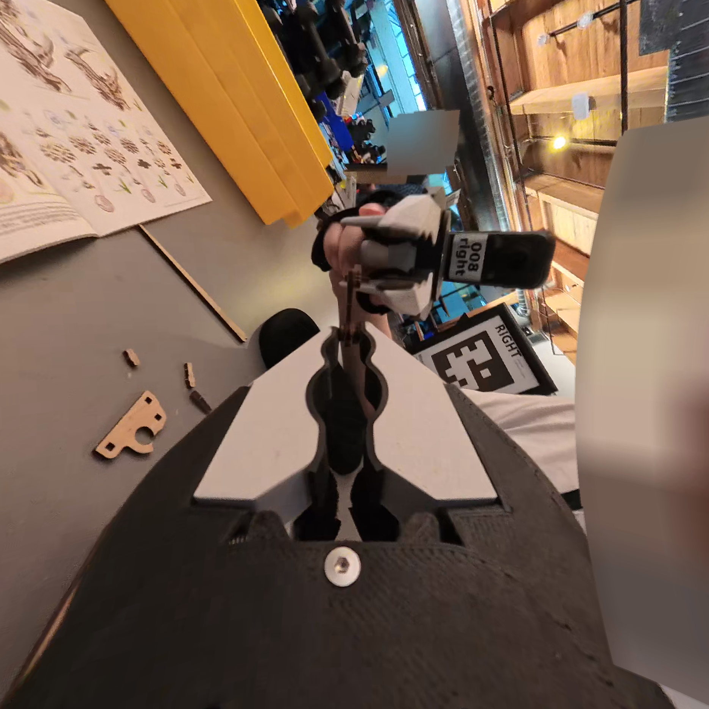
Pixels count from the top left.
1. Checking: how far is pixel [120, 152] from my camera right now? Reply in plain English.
The z-distance from the camera to pixel [120, 152] is 20.9 centimetres.
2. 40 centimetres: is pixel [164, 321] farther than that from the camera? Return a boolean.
False
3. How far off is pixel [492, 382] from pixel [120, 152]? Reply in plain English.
A string stretched from pixel [120, 152] to pixel [492, 382] would measure 74.2 centimetres.
